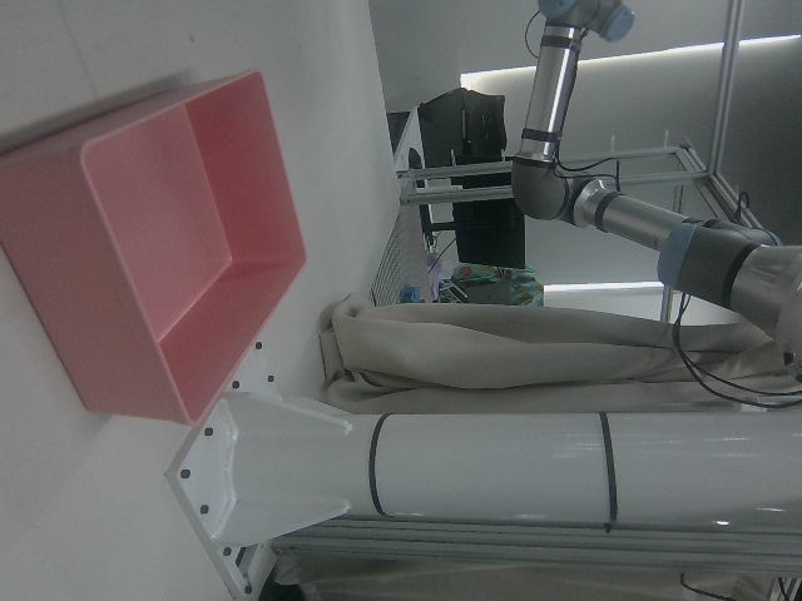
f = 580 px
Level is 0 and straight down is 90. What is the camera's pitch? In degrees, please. 12°
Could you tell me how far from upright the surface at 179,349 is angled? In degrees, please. 0°
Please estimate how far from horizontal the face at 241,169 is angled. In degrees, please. 89°
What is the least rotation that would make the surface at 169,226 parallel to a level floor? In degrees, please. 0°
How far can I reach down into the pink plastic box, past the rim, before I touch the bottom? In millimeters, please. 97 millimeters
